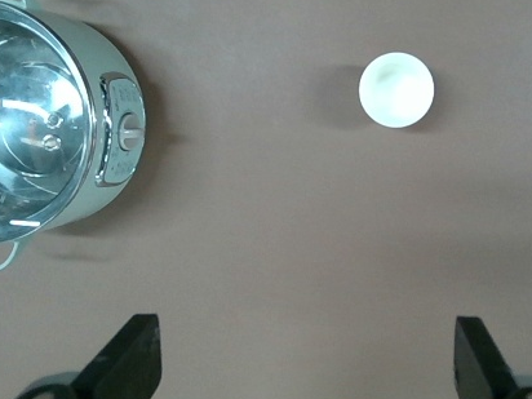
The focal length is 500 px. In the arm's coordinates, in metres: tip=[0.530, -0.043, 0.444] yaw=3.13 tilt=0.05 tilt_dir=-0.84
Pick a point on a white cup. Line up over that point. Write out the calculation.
White cup: pixel (395, 83)
Going straight down, the gripper lands at: (343, 186)
Gap right in the image ~ 0.061 m
Gap up in the image ~ 0.119 m
Image right, in the arm's axes = (cos(yaw), sin(yaw)) = (cos(3.13), sin(3.13)) = (-1.000, 0.012)
Image up, in the arm's axes = (-sin(yaw), cos(yaw)) = (-0.012, -1.000)
Move = gap right * image right + gap up * image up = 0.061 * (-1.000, 0.012) + 0.119 * (-0.012, -1.000) = (-0.062, -0.118) m
New position = tip + move = (0.530, -0.043) + (-0.062, -0.118) = (0.468, -0.161) m
Distance to move = sqrt((-0.062)**2 + (-0.118)**2) = 0.133 m
Lined up to begin with (within 0.02 m)? 0.133 >= 0.02, so no
